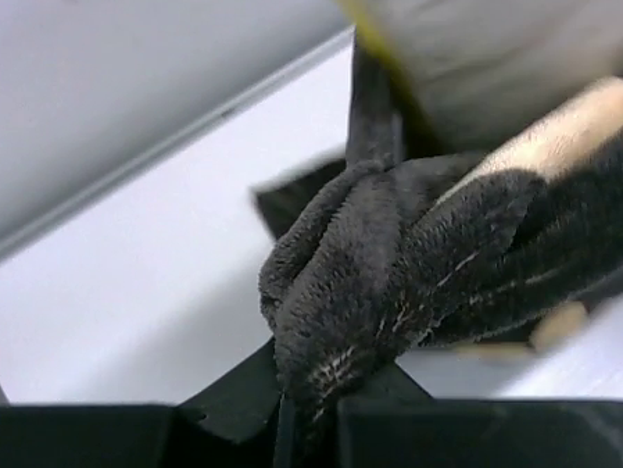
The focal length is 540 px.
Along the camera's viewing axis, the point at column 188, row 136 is 700 millimeters out.
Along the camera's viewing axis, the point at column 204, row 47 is 620 millimeters out.
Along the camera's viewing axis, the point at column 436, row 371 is 544 millimeters out.
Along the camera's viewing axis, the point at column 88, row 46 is 532 millimeters out.
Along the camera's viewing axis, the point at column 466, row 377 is 535 millimeters out.
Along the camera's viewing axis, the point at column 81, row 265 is 663 millimeters out.
